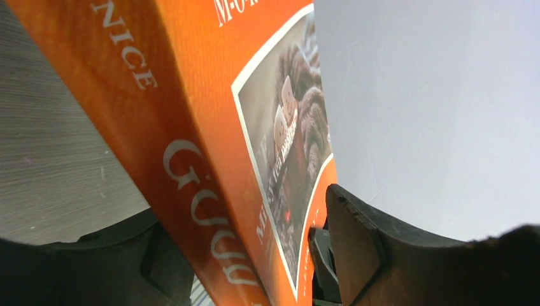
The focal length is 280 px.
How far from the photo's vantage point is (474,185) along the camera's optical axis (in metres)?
0.589

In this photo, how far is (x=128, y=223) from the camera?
89mm

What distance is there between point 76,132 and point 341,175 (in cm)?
53.2

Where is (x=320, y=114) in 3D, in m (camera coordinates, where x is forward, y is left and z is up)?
(0.234, -0.043, 0.034)

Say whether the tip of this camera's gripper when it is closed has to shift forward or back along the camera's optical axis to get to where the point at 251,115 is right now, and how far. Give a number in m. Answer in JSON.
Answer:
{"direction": "back", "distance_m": 0.044}

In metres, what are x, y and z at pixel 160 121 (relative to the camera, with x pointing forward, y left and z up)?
(0.067, 0.027, 0.008)

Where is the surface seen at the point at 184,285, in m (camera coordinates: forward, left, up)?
(0.112, 0.035, -0.053)

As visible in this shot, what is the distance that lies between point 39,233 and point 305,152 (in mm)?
262

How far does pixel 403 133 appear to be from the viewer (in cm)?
61.3

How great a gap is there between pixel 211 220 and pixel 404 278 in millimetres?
55

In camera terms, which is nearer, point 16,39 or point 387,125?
point 16,39

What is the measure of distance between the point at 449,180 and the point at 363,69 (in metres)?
0.308

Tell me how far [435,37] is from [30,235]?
2.395ft

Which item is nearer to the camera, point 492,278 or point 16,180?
point 492,278

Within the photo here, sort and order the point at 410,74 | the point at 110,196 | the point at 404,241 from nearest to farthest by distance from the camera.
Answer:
the point at 404,241 → the point at 110,196 → the point at 410,74

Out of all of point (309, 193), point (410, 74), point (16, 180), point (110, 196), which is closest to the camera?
point (309, 193)

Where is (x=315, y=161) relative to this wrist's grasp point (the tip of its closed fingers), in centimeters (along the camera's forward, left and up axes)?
(7.1, -3.9, 1.2)

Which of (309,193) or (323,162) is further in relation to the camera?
(323,162)

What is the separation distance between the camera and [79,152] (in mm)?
288

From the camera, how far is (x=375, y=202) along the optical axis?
64.6cm

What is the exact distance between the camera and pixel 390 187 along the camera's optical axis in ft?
2.078

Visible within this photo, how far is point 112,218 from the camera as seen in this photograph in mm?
342

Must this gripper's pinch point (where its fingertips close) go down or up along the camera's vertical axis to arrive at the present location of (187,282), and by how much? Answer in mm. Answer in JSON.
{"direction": "down", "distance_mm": 36}

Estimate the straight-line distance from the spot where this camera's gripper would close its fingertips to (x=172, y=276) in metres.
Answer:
0.066

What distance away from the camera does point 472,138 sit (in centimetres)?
58.0

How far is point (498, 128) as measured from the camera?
566 millimetres

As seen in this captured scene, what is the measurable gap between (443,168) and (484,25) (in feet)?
0.985
